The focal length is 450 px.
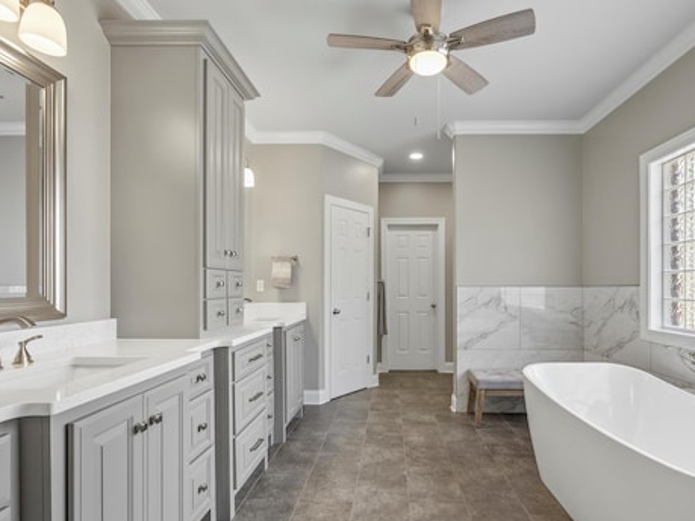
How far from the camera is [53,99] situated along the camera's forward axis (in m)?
1.97

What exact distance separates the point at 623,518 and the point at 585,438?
325 mm

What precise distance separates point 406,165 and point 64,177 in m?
4.27

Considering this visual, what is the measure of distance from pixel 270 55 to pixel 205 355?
203cm

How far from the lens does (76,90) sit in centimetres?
213

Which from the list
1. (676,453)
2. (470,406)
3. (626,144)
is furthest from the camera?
(470,406)

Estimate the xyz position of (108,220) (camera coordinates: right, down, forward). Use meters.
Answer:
(-1.19, -0.19, 2.34)

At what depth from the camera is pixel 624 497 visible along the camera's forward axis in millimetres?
1479

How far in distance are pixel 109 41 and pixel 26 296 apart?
1365mm

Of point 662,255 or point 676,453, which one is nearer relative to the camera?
point 676,453

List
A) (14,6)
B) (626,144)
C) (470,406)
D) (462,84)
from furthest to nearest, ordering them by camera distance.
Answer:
1. (470,406)
2. (626,144)
3. (462,84)
4. (14,6)

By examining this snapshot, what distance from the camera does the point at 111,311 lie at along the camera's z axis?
234cm

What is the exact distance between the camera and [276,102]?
382cm

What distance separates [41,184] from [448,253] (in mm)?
4943

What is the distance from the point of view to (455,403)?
4095 mm

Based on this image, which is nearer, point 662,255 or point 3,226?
point 3,226

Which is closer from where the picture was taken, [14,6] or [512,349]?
[14,6]

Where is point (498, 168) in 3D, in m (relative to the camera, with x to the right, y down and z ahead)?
(1.44, -0.86, 4.17)

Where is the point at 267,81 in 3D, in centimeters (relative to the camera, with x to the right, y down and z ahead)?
(-58, -132, 344)

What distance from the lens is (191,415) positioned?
1.89 metres

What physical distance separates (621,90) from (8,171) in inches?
151

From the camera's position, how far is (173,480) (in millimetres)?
1646

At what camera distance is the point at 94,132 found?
2.26 m
